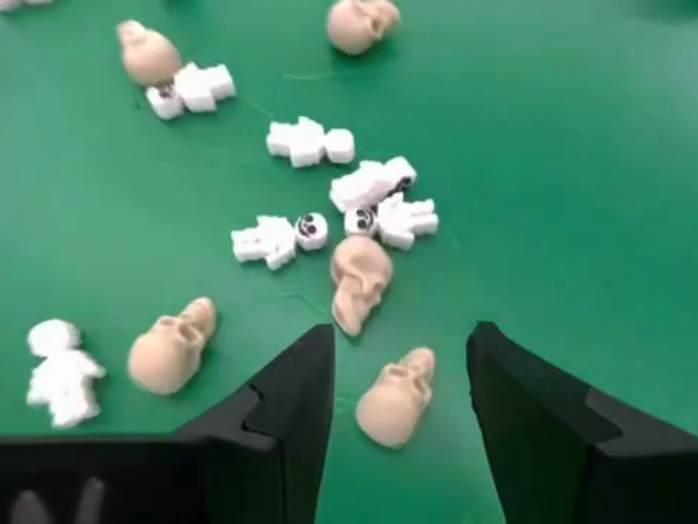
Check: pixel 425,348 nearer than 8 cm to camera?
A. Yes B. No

B. No

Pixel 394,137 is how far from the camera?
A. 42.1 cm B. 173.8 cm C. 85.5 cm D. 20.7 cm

D. 20.7 cm

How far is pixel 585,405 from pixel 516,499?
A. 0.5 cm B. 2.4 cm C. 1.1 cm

B. 2.4 cm

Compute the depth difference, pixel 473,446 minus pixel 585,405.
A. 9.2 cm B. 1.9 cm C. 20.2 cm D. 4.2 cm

A. 9.2 cm

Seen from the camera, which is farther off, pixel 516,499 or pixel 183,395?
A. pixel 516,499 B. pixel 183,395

B. pixel 183,395

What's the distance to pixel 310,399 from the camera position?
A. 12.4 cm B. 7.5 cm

B. 7.5 cm

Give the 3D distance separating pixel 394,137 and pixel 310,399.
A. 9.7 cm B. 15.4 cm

B. 15.4 cm

